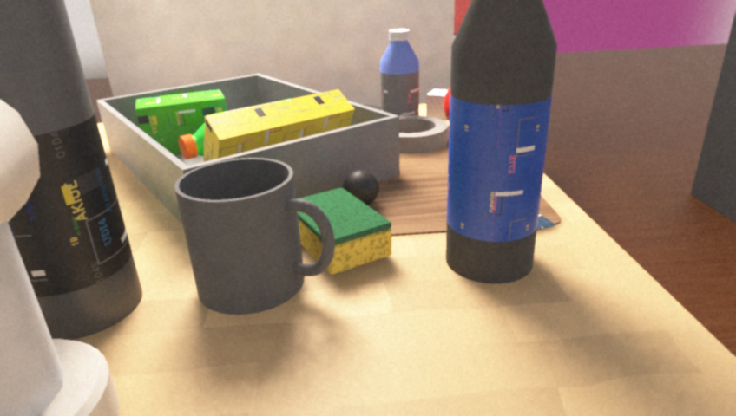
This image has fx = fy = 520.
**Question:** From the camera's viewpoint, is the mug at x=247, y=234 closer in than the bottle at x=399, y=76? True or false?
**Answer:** True.

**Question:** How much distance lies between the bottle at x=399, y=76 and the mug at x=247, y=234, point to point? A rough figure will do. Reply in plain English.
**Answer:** Roughly 48 centimeters in a straight line.

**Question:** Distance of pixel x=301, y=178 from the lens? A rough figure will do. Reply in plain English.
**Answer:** About 57 centimeters.

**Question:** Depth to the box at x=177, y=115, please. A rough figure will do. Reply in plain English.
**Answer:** Its depth is about 73 centimeters.

